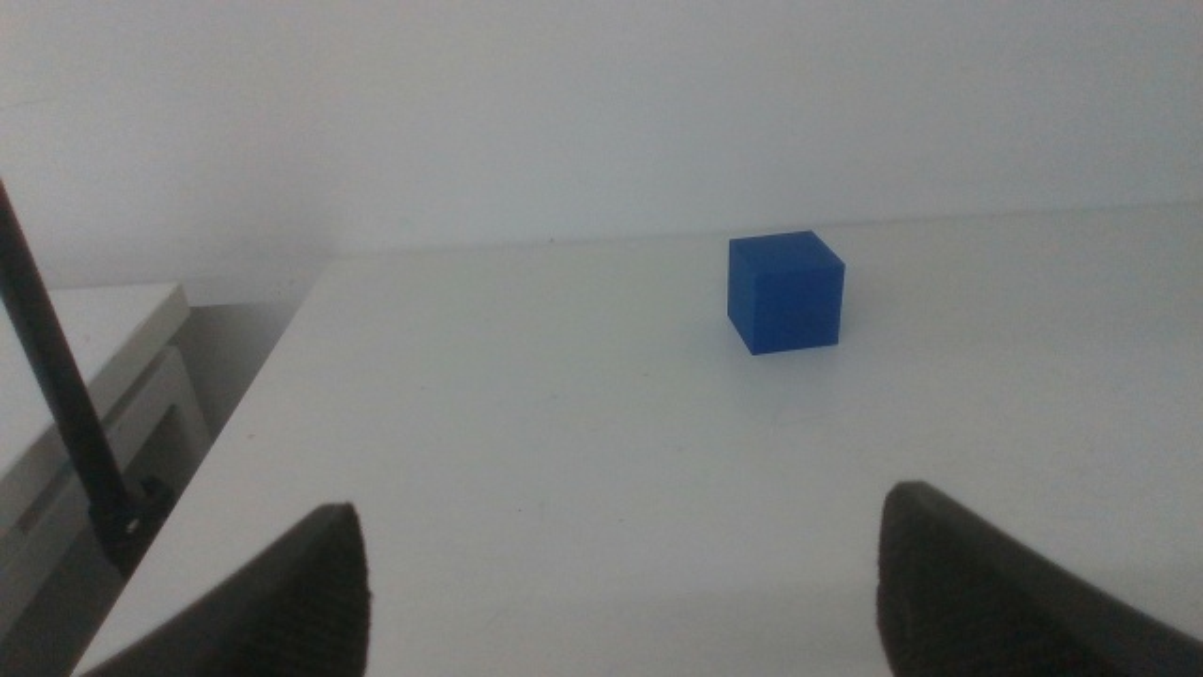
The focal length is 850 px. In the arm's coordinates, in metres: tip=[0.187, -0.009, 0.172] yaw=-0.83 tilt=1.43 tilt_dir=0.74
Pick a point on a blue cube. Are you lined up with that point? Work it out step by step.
Blue cube: pixel (784, 290)
Going straight down, the gripper lands: below the image
Error right in the image: about 0.094 m
Error up in the image: about 0.329 m
Image right, in the arm's axes = (cos(yaw), sin(yaw)) = (cos(-0.83), sin(-0.83)) = (0.675, -0.738)
Image up, in the arm's axes = (-sin(yaw), cos(yaw)) = (0.738, 0.675)
Move = error right * image right + error up * image up = 0.094 * (0.675, -0.738) + 0.329 * (0.738, 0.675) = (0.306, 0.153) m
New position = tip + move = (0.187, -0.009) + (0.306, 0.153) = (0.493, 0.144) m
Length of the move = sqrt(0.306^2 + 0.153^2) = 0.342 m
Lined up (within 0.02 m)? 0.342 >= 0.02, so no
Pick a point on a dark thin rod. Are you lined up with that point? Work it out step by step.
Dark thin rod: pixel (66, 403)
Going straight down, the gripper lands: below the image
Error right in the image: about -0.290 m
Error up in the image: about 0.291 m
Image right, in the arm's axes = (cos(yaw), sin(yaw)) = (cos(-0.83), sin(-0.83)) = (0.675, -0.738)
Image up, in the arm's axes = (-sin(yaw), cos(yaw)) = (0.738, 0.675)
Move = error right * image right + error up * image up = -0.290 * (0.675, -0.738) + 0.291 * (0.738, 0.675) = (0.019, 0.410) m
New position = tip + move = (0.187, -0.009) + (0.019, 0.410) = (0.206, 0.401) m
Length of the move = sqrt(0.019^2 + 0.410^2) = 0.410 m
Lined up (within 0.02 m)? 0.410 >= 0.02, so no
